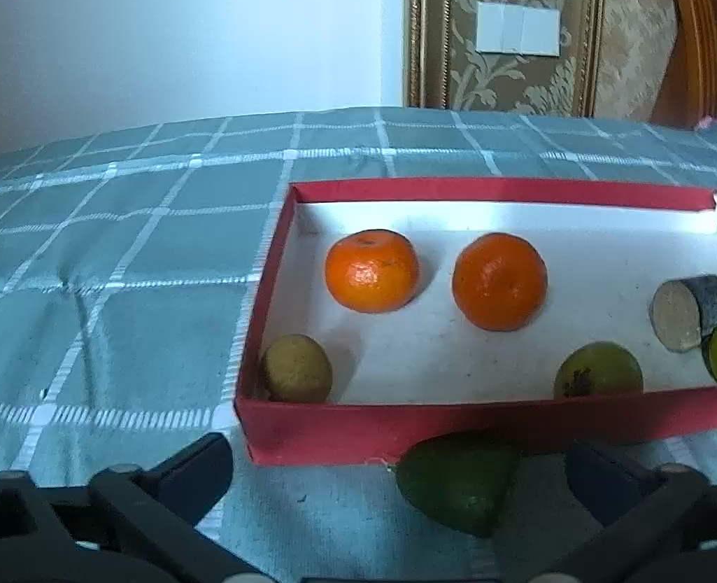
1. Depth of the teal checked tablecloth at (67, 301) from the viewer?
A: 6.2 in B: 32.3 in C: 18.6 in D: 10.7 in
D: 10.7 in
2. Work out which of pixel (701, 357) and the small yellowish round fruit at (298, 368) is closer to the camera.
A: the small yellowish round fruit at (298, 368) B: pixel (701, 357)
A: the small yellowish round fruit at (298, 368)
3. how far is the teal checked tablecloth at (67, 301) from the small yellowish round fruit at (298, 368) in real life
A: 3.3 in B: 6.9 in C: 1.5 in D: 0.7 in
B: 6.9 in
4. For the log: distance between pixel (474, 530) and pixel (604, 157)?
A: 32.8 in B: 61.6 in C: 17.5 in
C: 17.5 in
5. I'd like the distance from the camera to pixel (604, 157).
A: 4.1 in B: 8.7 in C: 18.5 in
C: 18.5 in
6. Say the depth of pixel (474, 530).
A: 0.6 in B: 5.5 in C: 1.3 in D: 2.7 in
B: 5.5 in
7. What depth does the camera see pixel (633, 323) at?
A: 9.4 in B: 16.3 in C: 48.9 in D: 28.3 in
A: 9.4 in
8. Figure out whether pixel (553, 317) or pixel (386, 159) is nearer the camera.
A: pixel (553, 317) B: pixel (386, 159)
A: pixel (553, 317)
